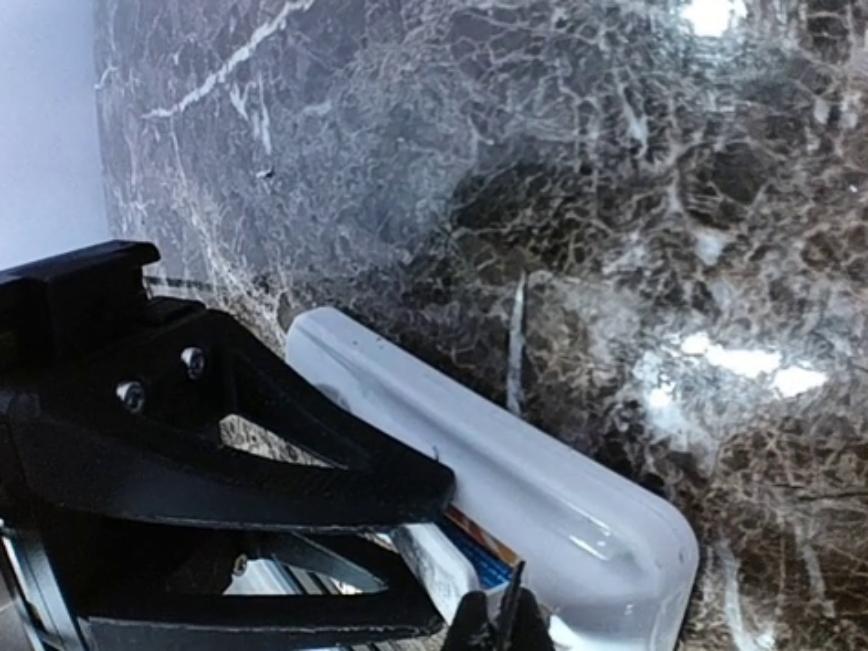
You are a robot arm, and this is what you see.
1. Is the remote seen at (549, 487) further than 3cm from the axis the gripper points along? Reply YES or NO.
NO
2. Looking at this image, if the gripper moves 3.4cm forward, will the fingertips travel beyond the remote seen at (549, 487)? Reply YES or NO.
YES
